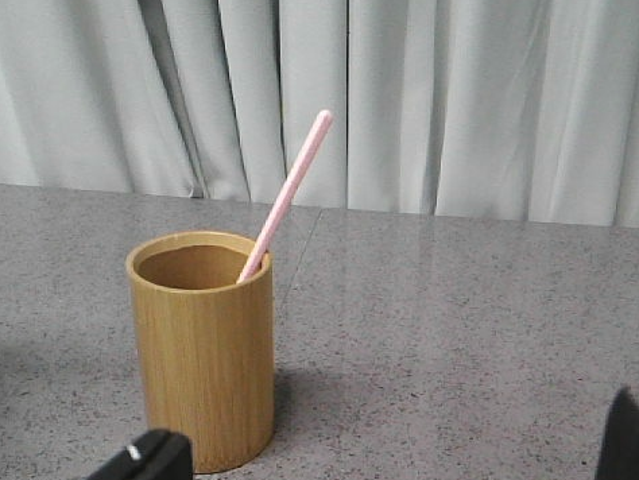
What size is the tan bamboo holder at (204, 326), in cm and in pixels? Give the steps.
True size ≈ 15.0 cm
Opposite edges: (194, 231), (227, 468)
Size in the image = √((227 − 194)² + (468 − 231)²) = 239 px
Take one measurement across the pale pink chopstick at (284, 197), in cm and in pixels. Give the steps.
True size ≈ 10.9 cm
Opposite edges: (243, 281), (328, 111)
Size in the image = √((328 − 243)² + (281 − 111)²) = 190 px
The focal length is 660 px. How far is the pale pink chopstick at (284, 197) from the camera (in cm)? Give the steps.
Distance = focal length × true size / size in the image = 660 × 10.9 / 190 = 37.9 cm
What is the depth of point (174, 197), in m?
0.83
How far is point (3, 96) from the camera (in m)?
0.79
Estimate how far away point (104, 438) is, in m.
0.44
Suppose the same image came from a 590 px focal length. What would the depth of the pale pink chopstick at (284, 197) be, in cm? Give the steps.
Distance = focal length × true size / size in the image = 590 × 10.9 / 190 = 33.8 cm
